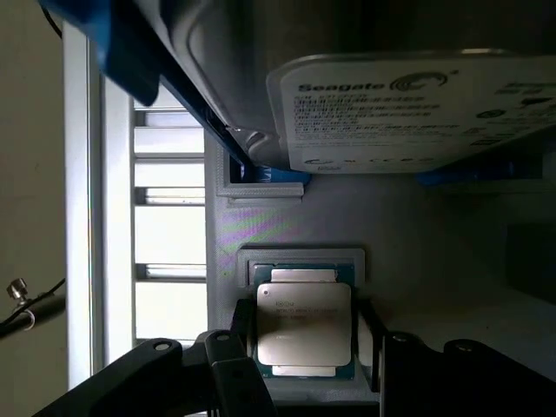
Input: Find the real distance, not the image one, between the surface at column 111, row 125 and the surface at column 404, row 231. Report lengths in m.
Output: I get 0.155 metres.
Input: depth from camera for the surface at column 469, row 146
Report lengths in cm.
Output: The camera is 9.2 centimetres from the surface at column 469, row 146.
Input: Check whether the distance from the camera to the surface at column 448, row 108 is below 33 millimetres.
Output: No
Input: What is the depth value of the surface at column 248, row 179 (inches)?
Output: The surface at column 248, row 179 sits about 5.6 inches away.
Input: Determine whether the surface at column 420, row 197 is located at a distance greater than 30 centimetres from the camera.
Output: No
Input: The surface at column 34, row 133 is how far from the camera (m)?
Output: It's roughly 1.048 metres from the lens.
